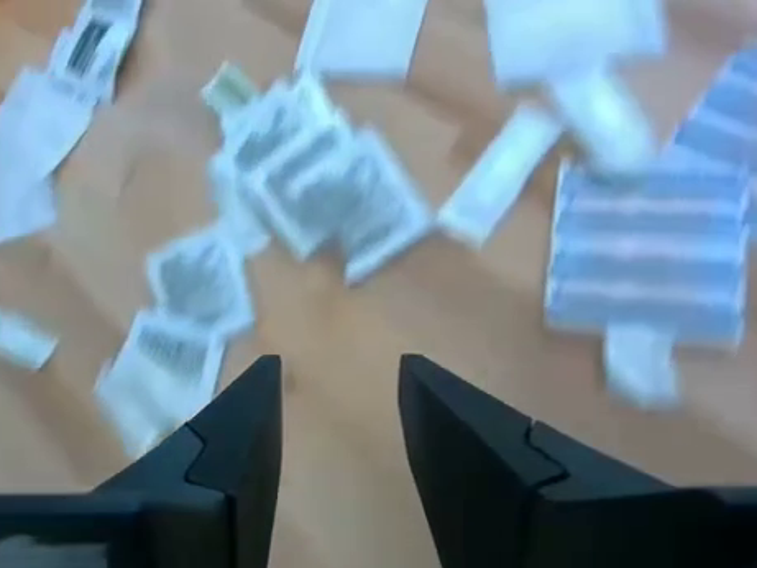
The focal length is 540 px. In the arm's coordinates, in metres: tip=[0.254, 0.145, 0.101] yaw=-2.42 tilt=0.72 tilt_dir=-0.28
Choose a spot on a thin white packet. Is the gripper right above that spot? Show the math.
Thin white packet: at (473, 212)
Spot straight below the gripper: (452, 400)
Gap right in the picture ≈ 0.013 m
Gap up in the picture ≈ 0.077 m
Picture right, in the arm's axes = (cos(yaw), sin(yaw)) = (cos(-2.42), sin(-2.42)) = (-0.751, -0.661)
Picture up, in the arm's axes = (-sin(yaw), cos(yaw)) = (0.661, -0.751)
Move = gap right × picture right + gap up × picture up = 0.013 × (-0.751, -0.661) + 0.077 × (0.661, -0.751) = (0.041, -0.066) m
New position = tip + move = (0.254, 0.145) + (0.041, -0.066) = (0.295, 0.079) m
Length of the move = √(0.041² + (-0.066)²) = 0.078 m
Lined up (within 0.02 m)? 0.078 ≥ 0.02, so no
